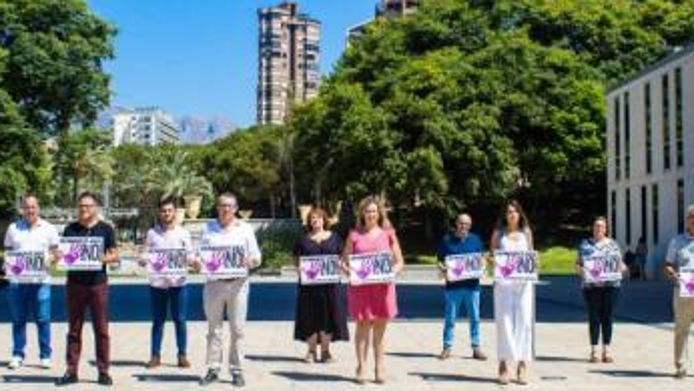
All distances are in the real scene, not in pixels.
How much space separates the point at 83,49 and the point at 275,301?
121ft

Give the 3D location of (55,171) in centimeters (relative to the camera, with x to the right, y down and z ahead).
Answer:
(-1602, -133, 6349)

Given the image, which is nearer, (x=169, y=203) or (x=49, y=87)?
(x=169, y=203)

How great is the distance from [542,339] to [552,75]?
142ft

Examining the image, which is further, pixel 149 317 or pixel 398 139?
pixel 398 139

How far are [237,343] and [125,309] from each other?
13.4m

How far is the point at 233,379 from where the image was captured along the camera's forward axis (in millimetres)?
11341

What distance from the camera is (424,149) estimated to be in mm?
53659

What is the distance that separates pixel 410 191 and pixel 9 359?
40825mm

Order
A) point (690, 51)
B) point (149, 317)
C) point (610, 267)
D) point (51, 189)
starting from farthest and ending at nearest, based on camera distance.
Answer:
point (51, 189), point (690, 51), point (149, 317), point (610, 267)

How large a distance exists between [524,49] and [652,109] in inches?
603

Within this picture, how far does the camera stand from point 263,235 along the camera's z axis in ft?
159

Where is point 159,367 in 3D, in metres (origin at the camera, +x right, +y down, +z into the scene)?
(-2.10, 1.94, 12.99)

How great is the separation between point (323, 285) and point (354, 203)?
43.0 metres

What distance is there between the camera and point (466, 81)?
187ft

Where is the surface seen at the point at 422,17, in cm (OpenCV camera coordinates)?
(427, -1013, 6469)

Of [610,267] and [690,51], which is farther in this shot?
[690,51]

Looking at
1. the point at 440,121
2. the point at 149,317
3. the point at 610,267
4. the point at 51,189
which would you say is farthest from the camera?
the point at 51,189

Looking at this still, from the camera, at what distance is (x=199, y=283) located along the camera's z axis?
3699 cm

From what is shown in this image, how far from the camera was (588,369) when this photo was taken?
12857 millimetres

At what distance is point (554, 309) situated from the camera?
24.2 m

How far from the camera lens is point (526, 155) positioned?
57431 millimetres

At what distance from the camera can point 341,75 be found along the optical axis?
64.3 m
